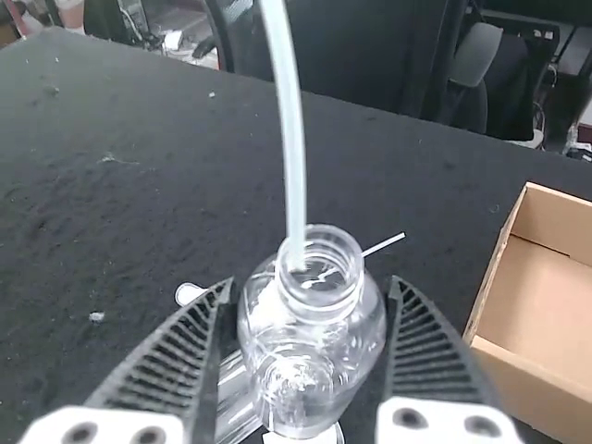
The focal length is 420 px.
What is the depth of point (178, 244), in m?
0.334
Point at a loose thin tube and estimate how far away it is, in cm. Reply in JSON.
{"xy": [381, 244], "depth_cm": 33.3}
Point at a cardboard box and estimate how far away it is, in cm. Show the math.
Position in the image: (541, 296)
Edge pixels: (528, 183), (528, 424)
Apparent size = 424 - 183 = 241 px
Actual size ≈ 16.0 cm
Depth = focal length * actual size / apparent size = 420 * 16.0 / 241 = 27.9 cm
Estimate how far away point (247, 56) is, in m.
0.682
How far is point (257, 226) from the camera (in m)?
0.348
